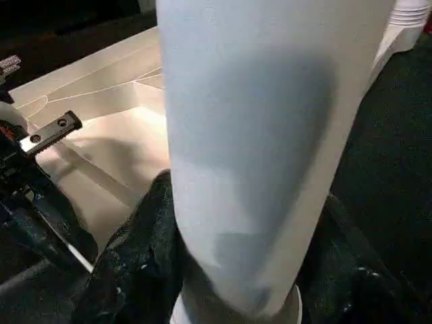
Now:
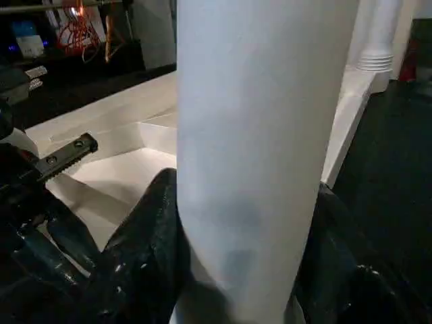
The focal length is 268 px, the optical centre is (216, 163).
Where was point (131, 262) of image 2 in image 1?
on the gripper
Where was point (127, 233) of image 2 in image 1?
on the gripper
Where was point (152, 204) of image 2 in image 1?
on the gripper
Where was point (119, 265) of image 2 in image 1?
on the gripper
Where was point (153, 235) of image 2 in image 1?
on the gripper
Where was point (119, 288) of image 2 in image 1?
on the gripper
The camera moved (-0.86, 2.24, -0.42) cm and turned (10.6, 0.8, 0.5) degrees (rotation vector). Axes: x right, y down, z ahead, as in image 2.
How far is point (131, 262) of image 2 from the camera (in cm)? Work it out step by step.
Match in image 1: it moves with the camera, so can't triangulate
Estimated depth ≈ 5.9 cm
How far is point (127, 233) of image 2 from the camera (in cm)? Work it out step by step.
Match in image 1: it moves with the camera, so can't triangulate
Estimated depth ≈ 6.5 cm
